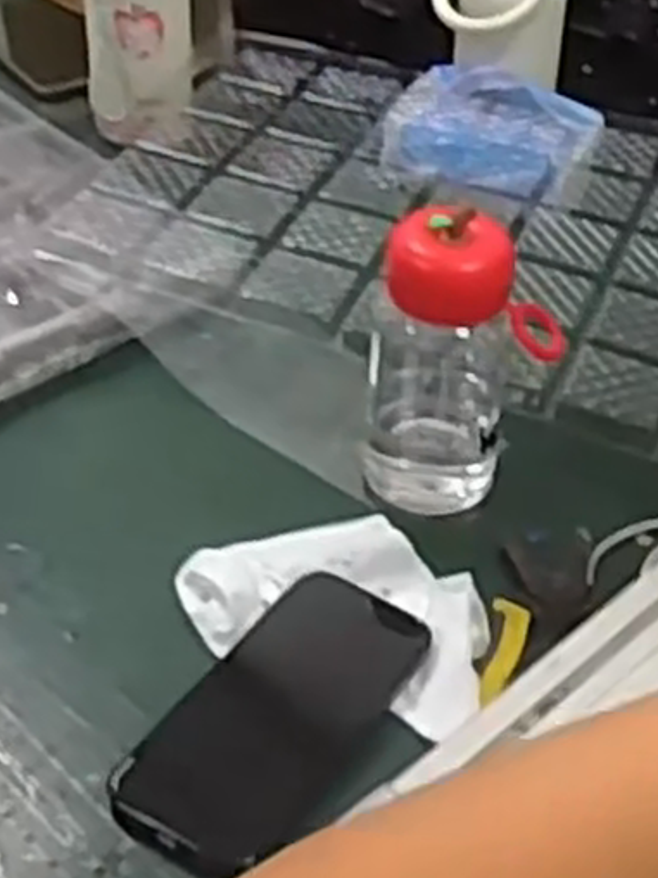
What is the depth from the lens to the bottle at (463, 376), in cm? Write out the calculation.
Edges: (485, 212), (437, 517)
Physical size across the line of sight ≈ 17.0 cm
Apparent size = √((485 - 437)² + (517 - 212)²) = 309 px
Focal length ≈ 1320 px
Distance from the camera = focal length × physical size / apparent size = 1320 × 17.0 / 309 = 72.6 cm
